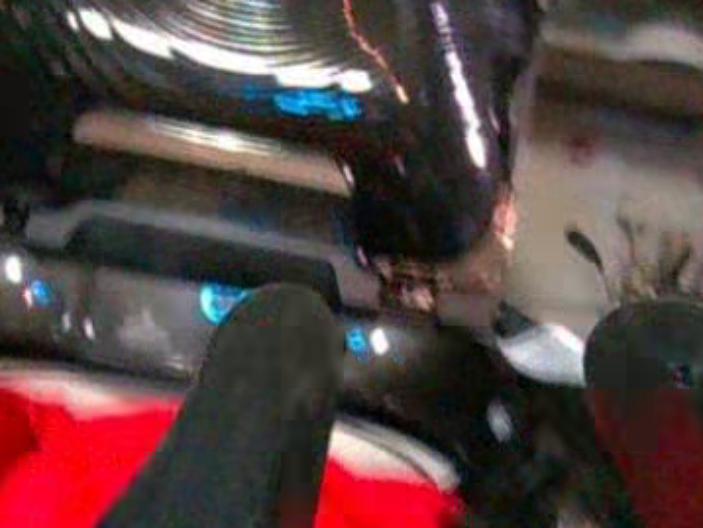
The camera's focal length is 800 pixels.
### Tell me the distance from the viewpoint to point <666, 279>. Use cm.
Roughly 131.7 centimeters.

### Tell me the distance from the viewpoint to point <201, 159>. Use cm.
Roughly 60.7 centimeters.

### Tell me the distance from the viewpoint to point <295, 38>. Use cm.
Roughly 60.3 centimeters.

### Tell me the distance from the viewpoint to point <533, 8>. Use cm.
Roughly 62.4 centimeters.

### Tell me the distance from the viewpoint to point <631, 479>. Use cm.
Roughly 9.0 centimeters.

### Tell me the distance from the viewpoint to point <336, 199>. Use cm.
Roughly 61.6 centimeters.

